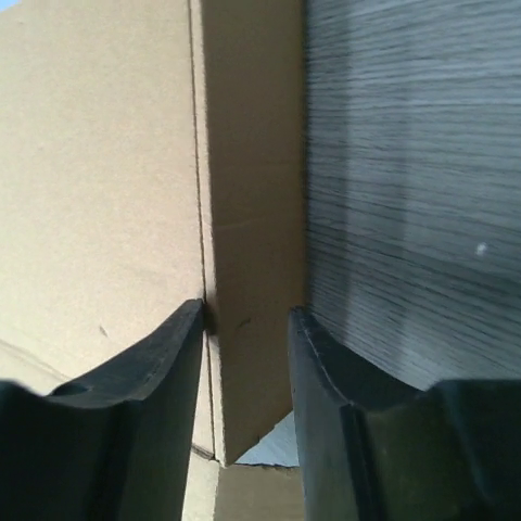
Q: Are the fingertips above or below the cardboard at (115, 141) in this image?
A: below
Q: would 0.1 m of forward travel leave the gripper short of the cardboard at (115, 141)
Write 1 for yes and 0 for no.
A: 0
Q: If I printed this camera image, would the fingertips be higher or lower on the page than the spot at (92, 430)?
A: higher
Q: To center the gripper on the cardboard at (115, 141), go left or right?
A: left
